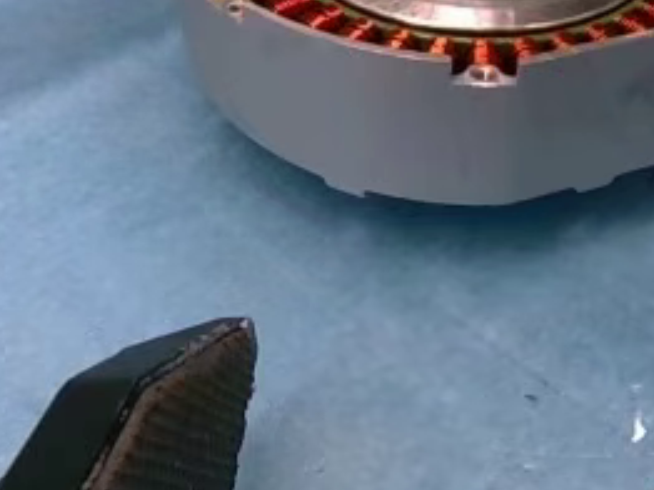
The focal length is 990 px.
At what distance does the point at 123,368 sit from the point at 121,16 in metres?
0.107

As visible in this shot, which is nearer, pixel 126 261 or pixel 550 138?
pixel 550 138

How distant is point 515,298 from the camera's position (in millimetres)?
135

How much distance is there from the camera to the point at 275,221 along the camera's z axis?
5.77 inches

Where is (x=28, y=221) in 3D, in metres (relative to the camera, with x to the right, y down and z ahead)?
(-0.042, -0.004, 0.149)

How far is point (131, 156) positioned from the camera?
0.515 ft

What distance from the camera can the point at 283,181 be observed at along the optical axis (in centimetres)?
15.2

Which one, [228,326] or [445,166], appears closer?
[228,326]

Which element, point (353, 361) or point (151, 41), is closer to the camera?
point (353, 361)

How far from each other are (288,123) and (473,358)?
1.56 inches

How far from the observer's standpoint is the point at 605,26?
13.0 centimetres

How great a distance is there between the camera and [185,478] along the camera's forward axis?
3.54 inches

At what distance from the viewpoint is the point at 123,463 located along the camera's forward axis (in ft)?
0.252

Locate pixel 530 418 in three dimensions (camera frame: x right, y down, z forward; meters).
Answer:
(0.026, 0.022, 0.123)

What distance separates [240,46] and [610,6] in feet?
0.167

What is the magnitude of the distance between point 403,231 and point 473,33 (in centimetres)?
3.1

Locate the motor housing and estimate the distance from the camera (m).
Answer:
(470,11), 0.131 m

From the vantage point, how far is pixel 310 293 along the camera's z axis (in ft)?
0.449
